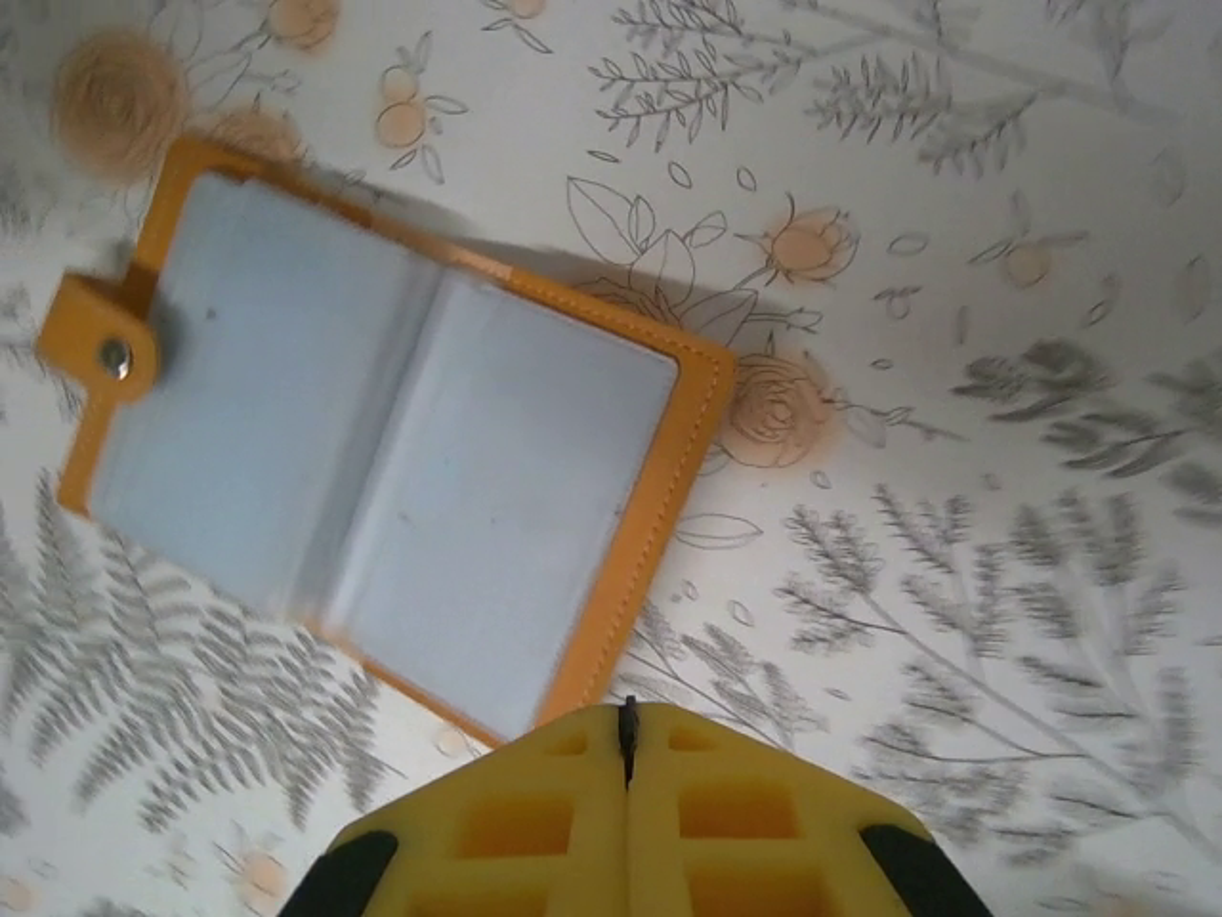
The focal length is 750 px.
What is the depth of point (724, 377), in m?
0.156
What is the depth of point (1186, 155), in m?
0.159
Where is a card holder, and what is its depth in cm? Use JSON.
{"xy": [422, 449], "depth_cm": 17.4}
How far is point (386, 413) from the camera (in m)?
0.175
